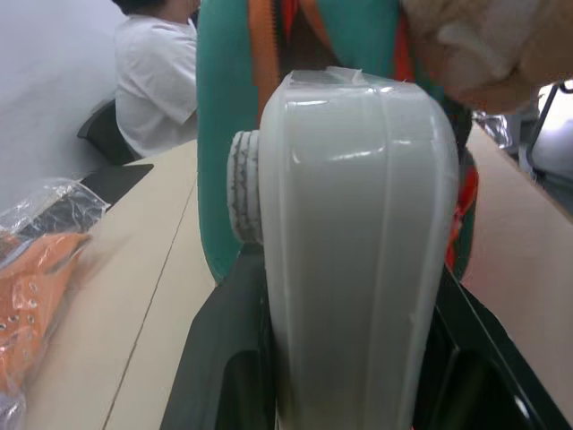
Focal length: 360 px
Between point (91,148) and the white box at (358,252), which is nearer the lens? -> The white box at (358,252)
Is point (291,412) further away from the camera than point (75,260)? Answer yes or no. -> No
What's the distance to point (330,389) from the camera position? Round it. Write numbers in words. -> Six centimetres
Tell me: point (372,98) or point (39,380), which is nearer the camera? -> Point (372,98)
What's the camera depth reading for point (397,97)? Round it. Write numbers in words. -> Six centimetres
